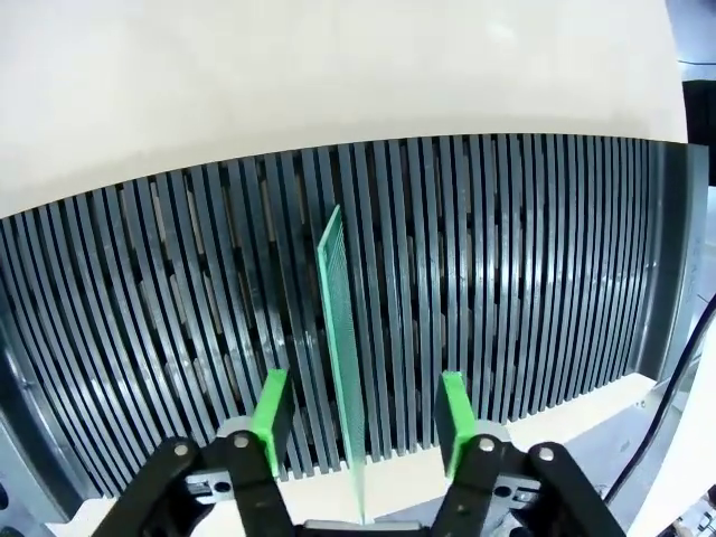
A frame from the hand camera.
Comparing how far point (129, 185) and point (563, 411) are from the camera, the nearer is point (129, 185).
Comparing point (383, 516) and point (498, 324), the smaller distance from the camera belongs to point (498, 324).
The estimated distance from point (383, 516) to point (437, 269) is 20.7cm.
The range from the camera to point (576, 44) is 19.5cm.
The z-distance from the camera to point (437, 269) is 19.5cm.
